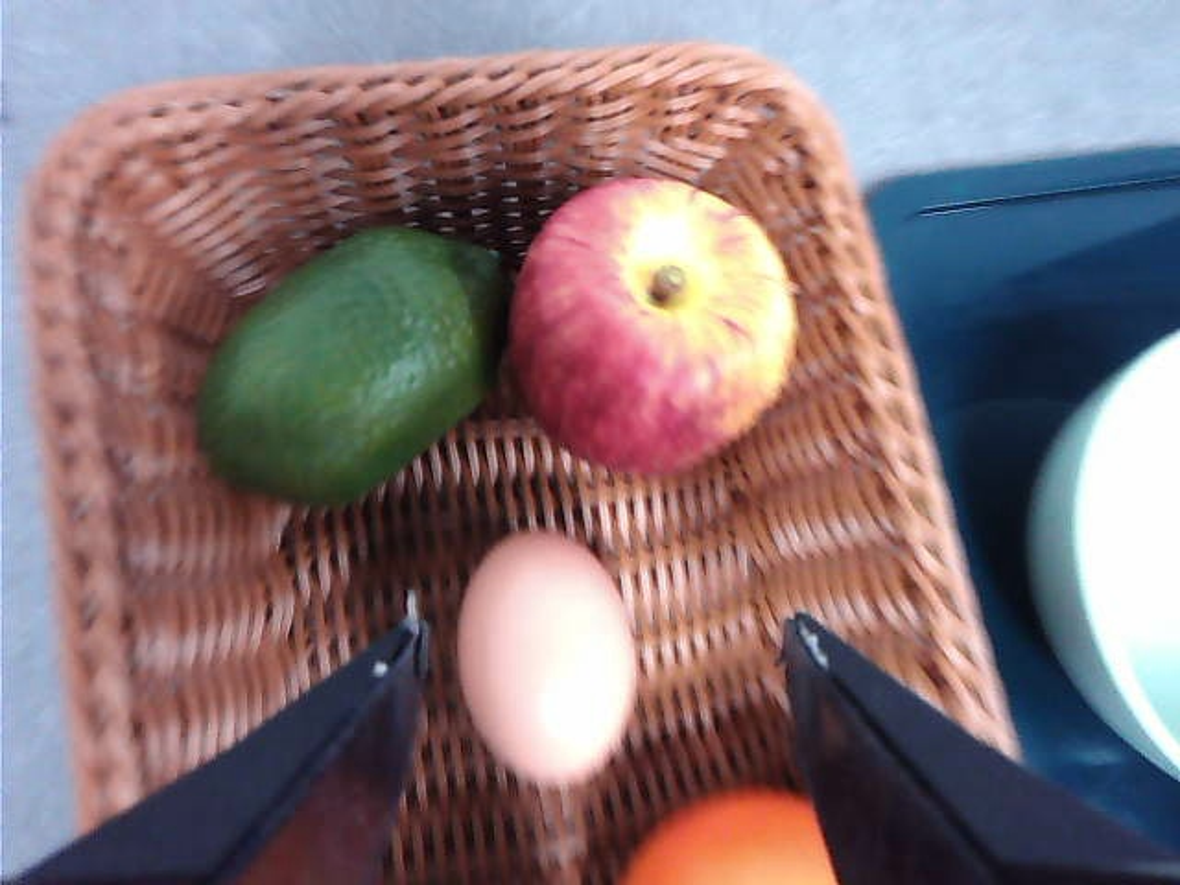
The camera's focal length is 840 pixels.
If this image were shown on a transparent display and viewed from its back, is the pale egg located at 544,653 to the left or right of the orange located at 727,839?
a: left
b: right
b

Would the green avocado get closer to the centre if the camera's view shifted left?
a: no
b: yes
b

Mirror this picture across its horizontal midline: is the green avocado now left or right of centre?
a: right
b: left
b

